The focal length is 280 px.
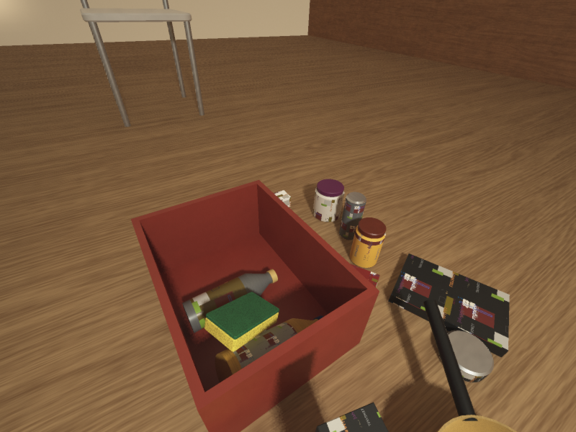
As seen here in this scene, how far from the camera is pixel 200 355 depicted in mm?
520

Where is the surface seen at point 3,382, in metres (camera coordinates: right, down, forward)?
(-0.493, 0.289, 0.477)

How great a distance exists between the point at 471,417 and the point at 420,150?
1.120 m

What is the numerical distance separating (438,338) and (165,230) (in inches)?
22.33

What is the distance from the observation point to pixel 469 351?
1.669 ft

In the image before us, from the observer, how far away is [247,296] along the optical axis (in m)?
0.499

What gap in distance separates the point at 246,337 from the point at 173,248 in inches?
12.89

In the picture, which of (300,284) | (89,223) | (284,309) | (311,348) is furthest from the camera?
(89,223)

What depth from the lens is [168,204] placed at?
89.1 cm

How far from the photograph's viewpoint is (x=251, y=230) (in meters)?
0.766

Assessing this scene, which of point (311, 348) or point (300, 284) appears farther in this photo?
point (300, 284)

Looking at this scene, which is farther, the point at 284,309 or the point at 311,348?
the point at 284,309

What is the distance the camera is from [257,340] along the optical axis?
43.1 cm

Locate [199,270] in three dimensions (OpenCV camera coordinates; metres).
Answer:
(-0.217, 0.134, 0.679)

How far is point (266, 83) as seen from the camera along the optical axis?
2.142 metres

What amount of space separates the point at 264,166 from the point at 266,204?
457 millimetres

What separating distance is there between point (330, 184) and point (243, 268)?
0.346 m

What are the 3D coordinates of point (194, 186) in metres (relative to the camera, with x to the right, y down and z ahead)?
(-0.331, -0.106, 0.978)

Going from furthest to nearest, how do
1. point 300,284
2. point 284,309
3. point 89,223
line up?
1. point 89,223
2. point 300,284
3. point 284,309

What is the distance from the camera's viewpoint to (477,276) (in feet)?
2.275

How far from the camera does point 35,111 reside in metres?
1.517

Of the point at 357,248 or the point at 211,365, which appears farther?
the point at 357,248

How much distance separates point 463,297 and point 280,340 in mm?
438
